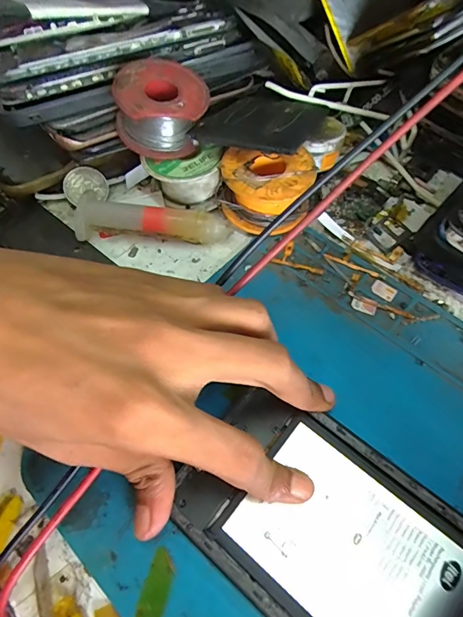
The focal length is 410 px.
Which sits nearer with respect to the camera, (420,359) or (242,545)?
(242,545)

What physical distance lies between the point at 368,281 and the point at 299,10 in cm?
20.7

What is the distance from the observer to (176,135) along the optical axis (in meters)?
0.234

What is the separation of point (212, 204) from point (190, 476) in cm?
16.0

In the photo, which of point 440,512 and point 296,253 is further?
point 296,253

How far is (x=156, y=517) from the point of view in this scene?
0.156 m

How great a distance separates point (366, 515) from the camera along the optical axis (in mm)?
160

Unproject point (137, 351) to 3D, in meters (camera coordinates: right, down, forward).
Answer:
(-0.030, 0.013, 0.129)

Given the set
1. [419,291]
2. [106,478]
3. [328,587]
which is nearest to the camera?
[328,587]

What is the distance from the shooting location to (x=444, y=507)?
0.531 ft

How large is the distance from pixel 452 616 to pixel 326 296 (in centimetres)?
14.1

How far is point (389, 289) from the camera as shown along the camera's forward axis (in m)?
0.223

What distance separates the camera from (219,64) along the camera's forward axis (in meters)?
0.254

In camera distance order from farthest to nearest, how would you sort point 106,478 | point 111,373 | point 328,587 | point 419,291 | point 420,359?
point 419,291, point 420,359, point 106,478, point 328,587, point 111,373

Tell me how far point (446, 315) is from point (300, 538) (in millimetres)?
134

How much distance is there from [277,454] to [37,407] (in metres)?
0.098

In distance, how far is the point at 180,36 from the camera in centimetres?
24.2

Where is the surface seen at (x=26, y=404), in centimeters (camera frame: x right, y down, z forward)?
(-6.1, 2.8, 12.0)

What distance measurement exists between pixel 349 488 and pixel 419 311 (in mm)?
100

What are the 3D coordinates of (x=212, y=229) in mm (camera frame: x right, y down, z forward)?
(-11, -45, 232)

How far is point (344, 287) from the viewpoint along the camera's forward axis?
0.734 ft

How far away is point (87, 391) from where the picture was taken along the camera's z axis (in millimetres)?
119

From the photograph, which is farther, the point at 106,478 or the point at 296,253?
the point at 296,253
